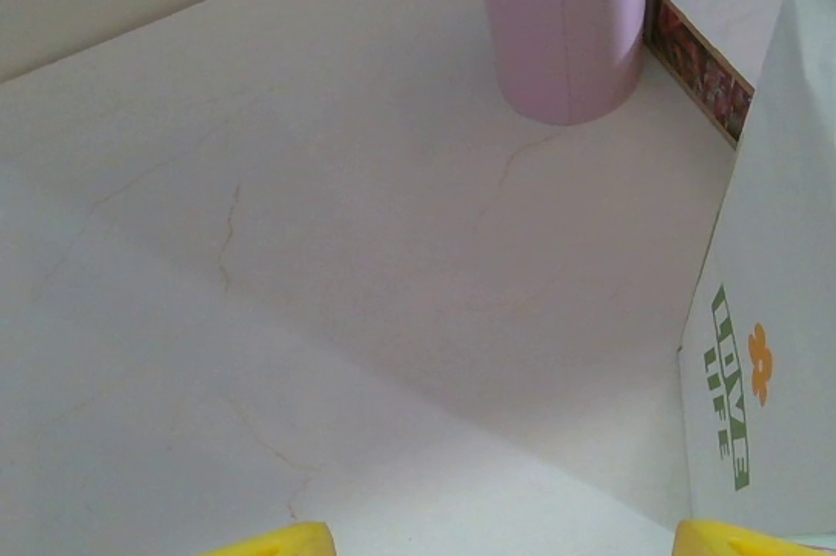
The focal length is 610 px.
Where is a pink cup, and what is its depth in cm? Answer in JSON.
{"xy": [564, 17], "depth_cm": 34.7}
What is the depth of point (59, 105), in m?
0.52
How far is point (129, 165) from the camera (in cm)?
48.1
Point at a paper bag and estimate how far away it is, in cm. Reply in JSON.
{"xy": [821, 427], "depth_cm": 15.1}
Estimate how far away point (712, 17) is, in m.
0.40
